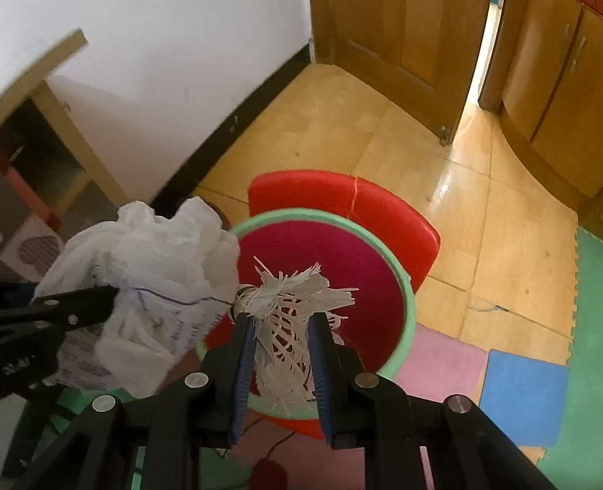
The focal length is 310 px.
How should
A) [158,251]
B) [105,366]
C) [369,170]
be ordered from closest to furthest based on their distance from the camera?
[105,366], [158,251], [369,170]

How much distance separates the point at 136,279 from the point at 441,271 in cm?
86.9

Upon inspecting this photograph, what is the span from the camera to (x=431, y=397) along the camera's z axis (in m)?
0.66

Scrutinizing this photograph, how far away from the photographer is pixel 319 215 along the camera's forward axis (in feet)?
1.26

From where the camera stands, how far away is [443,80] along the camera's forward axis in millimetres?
915

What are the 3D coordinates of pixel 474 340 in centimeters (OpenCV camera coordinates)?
(48.7, 26.6, 73.0)

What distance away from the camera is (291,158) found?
1104 millimetres

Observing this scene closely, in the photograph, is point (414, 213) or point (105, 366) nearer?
point (105, 366)

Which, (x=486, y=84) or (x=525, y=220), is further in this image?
(x=486, y=84)

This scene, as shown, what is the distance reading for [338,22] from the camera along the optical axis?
1170mm

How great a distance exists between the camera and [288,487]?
0.59 meters

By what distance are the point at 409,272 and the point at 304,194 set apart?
0.584 ft

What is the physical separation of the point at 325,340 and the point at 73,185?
0.37 meters

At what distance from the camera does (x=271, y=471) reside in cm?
60.3

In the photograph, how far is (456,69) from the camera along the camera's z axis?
833mm

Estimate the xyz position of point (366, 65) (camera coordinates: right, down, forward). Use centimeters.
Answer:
(31.1, -83.2, 123.3)

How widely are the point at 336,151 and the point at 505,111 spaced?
2.692 ft

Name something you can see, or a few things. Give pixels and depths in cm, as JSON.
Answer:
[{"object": "frayed white shuttlecock", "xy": [289, 323], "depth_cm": 13.8}, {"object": "bag", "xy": [154, 278], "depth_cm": 12.5}, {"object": "bin", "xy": [403, 288], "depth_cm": 31.9}]
